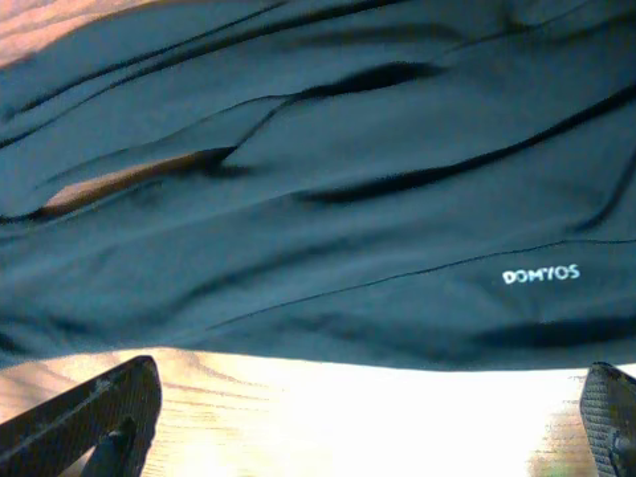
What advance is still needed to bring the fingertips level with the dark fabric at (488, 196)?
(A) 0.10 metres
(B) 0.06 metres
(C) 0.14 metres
C

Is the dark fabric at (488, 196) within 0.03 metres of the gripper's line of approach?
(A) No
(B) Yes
A

